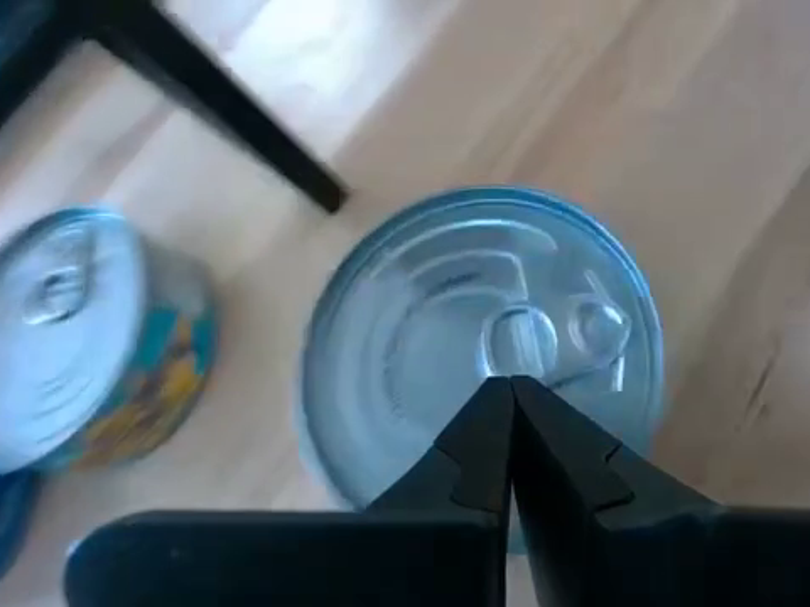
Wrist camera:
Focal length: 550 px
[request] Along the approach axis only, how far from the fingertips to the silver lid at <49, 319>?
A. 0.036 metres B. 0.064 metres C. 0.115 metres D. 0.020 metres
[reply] B
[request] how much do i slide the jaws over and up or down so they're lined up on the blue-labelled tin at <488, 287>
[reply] 0.004 metres left / 0.012 metres up
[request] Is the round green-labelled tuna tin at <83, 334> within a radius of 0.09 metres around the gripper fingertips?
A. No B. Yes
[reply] A
